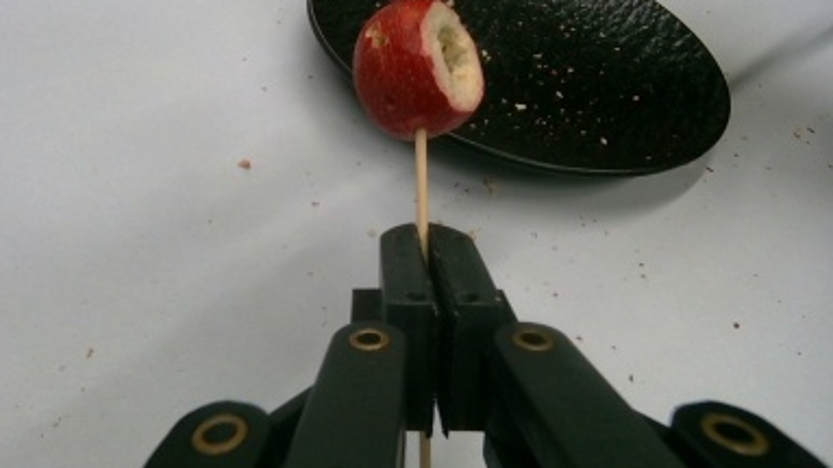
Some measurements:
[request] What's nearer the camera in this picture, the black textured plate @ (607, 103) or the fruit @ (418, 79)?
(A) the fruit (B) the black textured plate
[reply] (A) the fruit
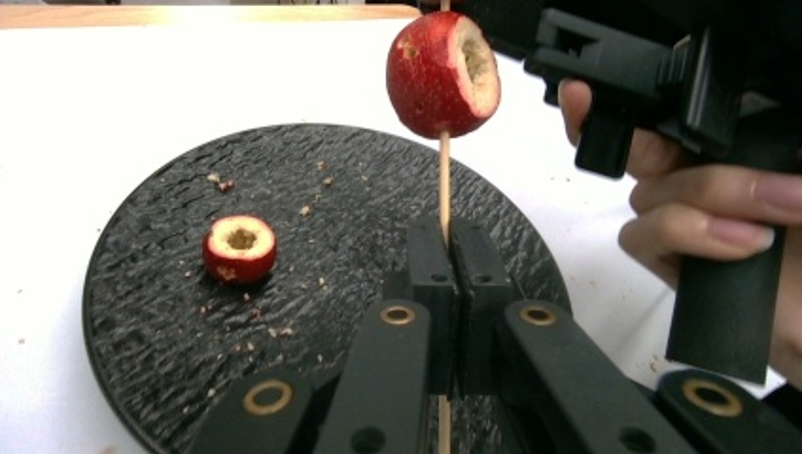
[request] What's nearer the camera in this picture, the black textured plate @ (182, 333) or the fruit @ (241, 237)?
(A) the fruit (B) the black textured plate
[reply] (B) the black textured plate
